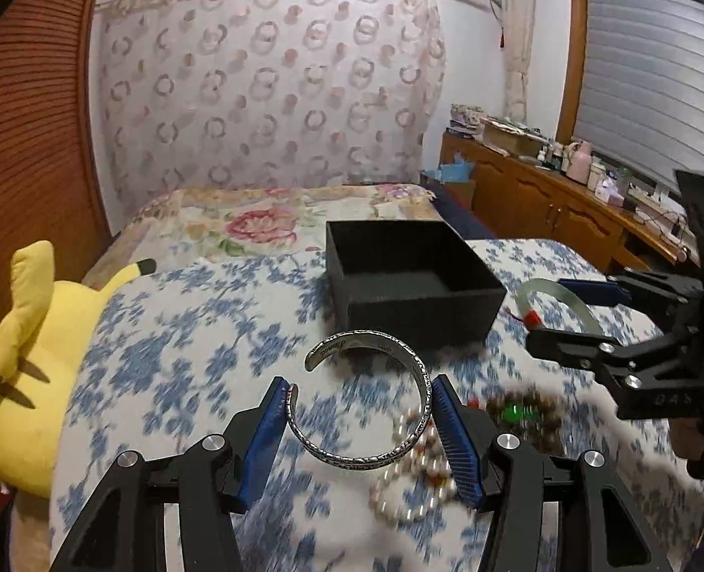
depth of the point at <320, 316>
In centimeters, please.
27.0 cm

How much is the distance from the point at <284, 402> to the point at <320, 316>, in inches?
6.5 in

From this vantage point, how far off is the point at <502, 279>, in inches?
13.4 in

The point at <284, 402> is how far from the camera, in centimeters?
10.6 cm

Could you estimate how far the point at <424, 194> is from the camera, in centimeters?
137.3 cm

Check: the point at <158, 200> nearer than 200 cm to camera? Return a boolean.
true

